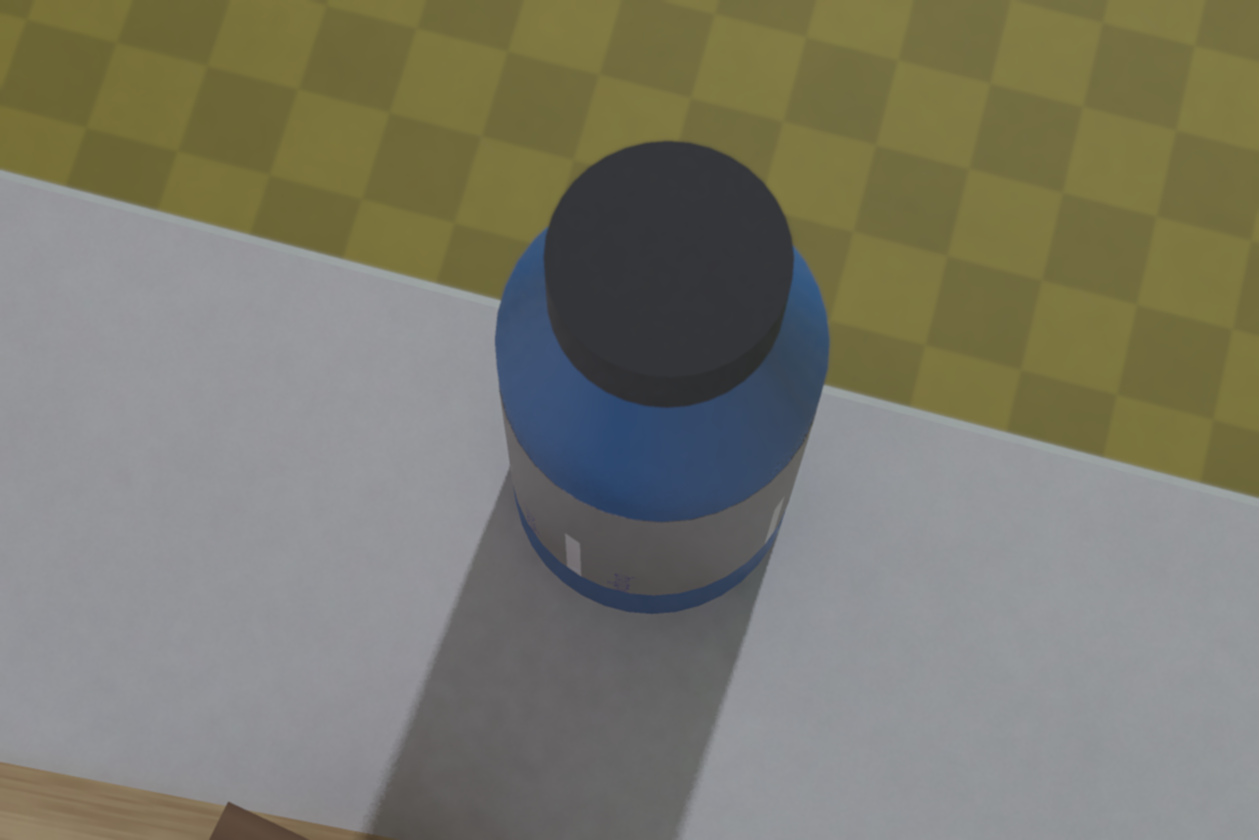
> distance from the bottle @ (659, 377) to the spot at pixel (844, 328)?
1) 0.877m
2) 1.608m
1
> Is distance camera to the spot at pixel (939, 805) smaller than 0.8m?
1) Yes
2) No
1
> I want to know how far the spot at pixel (771, 3) is from the camera.
1) 1.200m
2) 2.452m
3) 5.011m
1
